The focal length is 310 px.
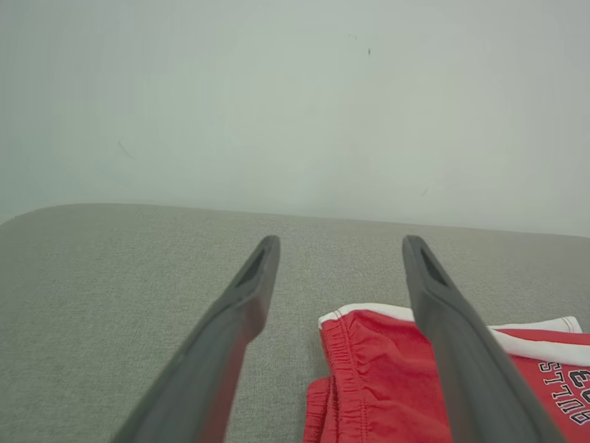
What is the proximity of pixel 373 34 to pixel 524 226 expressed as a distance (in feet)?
1.866

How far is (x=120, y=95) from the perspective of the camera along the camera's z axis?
523 millimetres

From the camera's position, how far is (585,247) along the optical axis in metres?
0.505

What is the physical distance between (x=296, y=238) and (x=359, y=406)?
9.16 inches

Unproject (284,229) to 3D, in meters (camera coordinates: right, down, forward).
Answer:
(-0.013, 0.010, 0.424)

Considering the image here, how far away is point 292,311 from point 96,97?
482 mm

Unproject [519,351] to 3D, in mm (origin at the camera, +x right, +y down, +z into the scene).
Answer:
(197, 116, 251)

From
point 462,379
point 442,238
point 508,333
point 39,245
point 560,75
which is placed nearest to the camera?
point 462,379

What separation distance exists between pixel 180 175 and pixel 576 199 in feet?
2.897

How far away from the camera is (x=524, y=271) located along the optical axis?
0.388 metres

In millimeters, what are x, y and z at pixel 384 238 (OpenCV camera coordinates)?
(124, 24, 422)

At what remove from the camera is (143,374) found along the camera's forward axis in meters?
0.238

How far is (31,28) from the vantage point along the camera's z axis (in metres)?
0.472

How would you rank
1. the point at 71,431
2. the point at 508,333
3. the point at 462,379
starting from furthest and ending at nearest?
the point at 508,333, the point at 71,431, the point at 462,379

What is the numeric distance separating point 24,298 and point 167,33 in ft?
1.311

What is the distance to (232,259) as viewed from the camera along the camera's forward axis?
0.353m

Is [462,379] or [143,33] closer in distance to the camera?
[462,379]

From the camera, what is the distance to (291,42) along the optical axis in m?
0.486

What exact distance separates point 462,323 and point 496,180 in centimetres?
69.0

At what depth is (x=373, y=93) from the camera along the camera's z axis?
0.526 meters

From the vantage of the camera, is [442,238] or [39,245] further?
[442,238]

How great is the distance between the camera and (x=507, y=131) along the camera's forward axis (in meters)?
0.567

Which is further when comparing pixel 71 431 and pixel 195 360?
pixel 71 431
